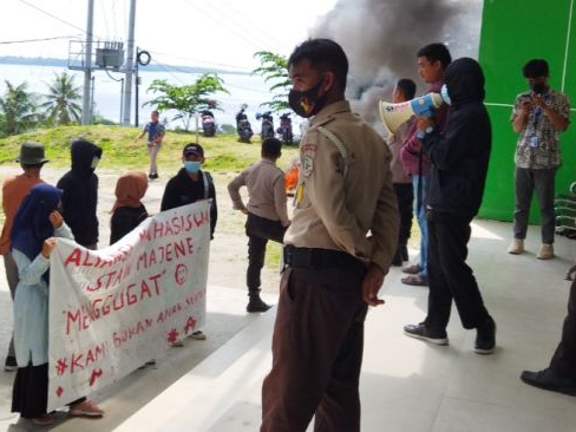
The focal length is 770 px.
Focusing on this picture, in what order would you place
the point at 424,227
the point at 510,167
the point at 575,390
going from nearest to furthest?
the point at 575,390
the point at 424,227
the point at 510,167

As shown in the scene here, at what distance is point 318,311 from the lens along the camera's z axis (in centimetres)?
267

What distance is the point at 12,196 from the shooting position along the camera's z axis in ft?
16.8

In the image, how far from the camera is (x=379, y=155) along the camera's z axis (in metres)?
2.73

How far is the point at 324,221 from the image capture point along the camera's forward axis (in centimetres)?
264

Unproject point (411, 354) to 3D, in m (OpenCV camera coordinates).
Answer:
(0.70, 0.79, 4.42)

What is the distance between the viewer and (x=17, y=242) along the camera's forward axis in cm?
421

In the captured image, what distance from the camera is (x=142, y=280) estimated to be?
5.09m

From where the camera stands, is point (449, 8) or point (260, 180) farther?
point (449, 8)

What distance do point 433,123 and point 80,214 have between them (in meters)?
2.45

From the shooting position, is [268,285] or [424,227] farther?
[268,285]

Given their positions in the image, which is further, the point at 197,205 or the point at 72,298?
the point at 197,205

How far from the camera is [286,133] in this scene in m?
26.3

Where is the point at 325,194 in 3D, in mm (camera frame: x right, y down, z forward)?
(124, -73, 2596)

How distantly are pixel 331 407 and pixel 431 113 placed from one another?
196cm

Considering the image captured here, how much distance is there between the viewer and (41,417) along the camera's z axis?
4.35 m

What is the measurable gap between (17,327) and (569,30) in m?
6.73

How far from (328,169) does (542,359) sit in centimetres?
244

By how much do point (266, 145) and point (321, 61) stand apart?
380 centimetres

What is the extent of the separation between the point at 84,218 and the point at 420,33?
10121mm

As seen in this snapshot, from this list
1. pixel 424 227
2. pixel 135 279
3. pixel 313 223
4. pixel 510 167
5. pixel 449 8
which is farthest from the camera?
pixel 449 8

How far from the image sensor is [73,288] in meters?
4.35

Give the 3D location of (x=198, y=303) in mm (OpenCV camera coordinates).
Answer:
(-688, 679, 5951)
